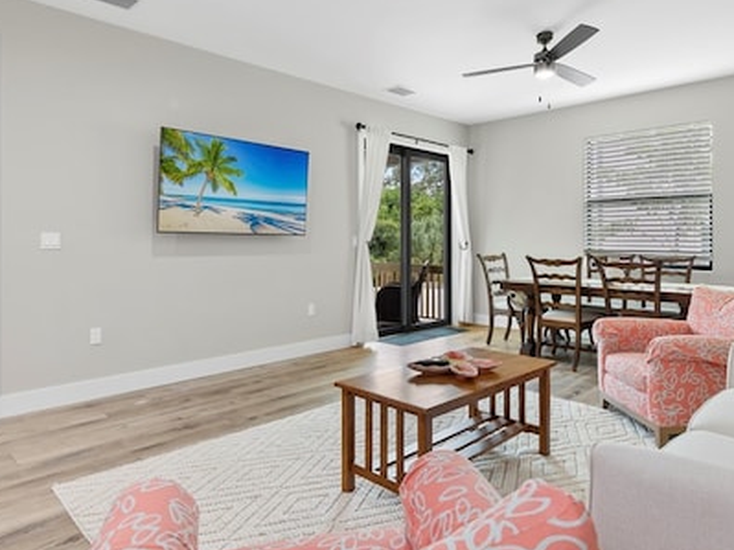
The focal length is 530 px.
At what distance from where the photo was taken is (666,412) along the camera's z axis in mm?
2717

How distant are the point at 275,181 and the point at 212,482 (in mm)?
2742

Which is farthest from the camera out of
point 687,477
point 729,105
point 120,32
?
point 729,105

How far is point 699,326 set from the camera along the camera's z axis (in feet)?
10.4

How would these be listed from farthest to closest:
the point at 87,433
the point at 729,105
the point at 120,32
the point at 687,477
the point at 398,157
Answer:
the point at 398,157
the point at 729,105
the point at 120,32
the point at 87,433
the point at 687,477

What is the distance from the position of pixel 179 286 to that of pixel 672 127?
16.0ft

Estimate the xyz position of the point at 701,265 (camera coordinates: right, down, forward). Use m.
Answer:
(3.24, -0.10, 5.07)

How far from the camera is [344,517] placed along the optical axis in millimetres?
2148

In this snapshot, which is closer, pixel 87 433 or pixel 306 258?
pixel 87 433

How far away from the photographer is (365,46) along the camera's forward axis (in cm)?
405

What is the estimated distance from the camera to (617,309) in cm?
444

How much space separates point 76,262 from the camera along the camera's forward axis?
11.7 feet

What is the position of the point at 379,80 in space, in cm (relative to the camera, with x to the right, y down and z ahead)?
(12, -185, 488)

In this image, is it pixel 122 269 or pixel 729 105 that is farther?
pixel 729 105

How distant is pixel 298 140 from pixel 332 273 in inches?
51.9

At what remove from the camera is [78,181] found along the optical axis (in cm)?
353

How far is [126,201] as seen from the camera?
3.77 meters

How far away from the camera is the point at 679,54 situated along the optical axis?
4182 millimetres

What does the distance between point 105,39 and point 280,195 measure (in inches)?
68.3

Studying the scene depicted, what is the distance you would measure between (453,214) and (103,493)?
16.9 ft

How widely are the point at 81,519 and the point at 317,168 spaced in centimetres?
354

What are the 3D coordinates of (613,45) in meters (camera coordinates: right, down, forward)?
(1.90, -1.78, 3.96)
